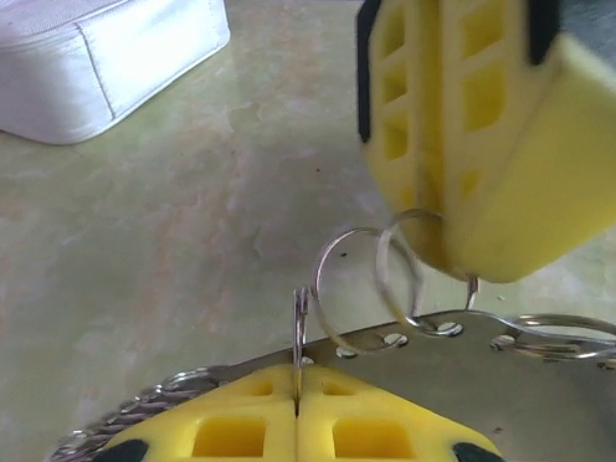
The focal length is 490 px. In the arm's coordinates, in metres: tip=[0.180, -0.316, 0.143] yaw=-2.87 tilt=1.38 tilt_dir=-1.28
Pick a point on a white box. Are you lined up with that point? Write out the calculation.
White box: pixel (41, 46)
Spot straight below the gripper: (297, 360)
Gap right in the picture ≈ -0.195 m
Gap up in the picture ≈ 0.288 m
Picture right, in the arm's axes = (cos(yaw), sin(yaw)) = (cos(-2.87), sin(-2.87)) = (-0.963, -0.268)
Picture up, in the arm's axes = (-sin(yaw), cos(yaw)) = (0.268, -0.963)
Move = gap right * picture right + gap up * picture up = -0.195 * (-0.963, -0.268) + 0.288 * (0.268, -0.963) = (0.265, -0.225) m
Target = tip + move = (0.180, -0.316) + (0.265, -0.225) = (0.445, -0.541) m
Distance to move = sqrt(0.265^2 + (-0.225)^2) = 0.348 m
Lined up (within 0.02 m)? 0.348 >= 0.02, so no
